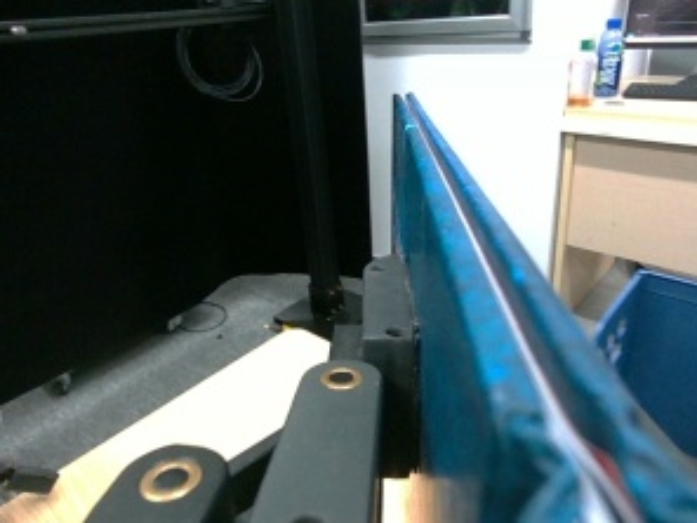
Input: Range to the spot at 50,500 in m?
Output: 0.5 metres
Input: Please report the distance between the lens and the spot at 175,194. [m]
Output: 1.6 metres
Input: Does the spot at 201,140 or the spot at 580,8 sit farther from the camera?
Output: The spot at 201,140
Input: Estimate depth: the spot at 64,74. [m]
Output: 1.3 metres
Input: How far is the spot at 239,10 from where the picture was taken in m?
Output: 1.4 metres
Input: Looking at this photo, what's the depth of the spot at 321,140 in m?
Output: 1.6 metres
